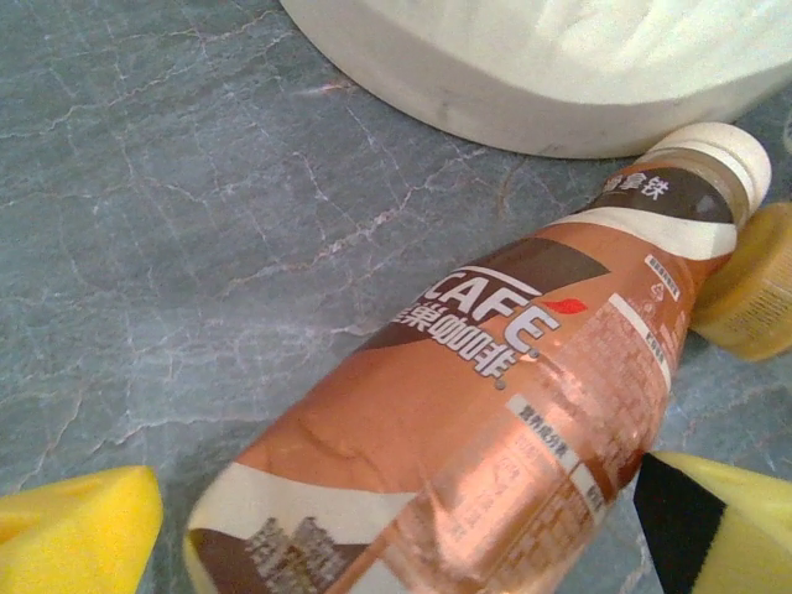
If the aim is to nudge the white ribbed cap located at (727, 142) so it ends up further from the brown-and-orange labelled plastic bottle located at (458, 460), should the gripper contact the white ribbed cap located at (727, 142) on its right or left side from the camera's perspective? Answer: left
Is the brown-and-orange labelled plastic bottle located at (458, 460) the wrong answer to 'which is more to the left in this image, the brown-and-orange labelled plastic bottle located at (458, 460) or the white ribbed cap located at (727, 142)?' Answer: no
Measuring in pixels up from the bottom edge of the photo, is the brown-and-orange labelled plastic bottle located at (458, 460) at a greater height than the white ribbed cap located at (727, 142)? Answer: no
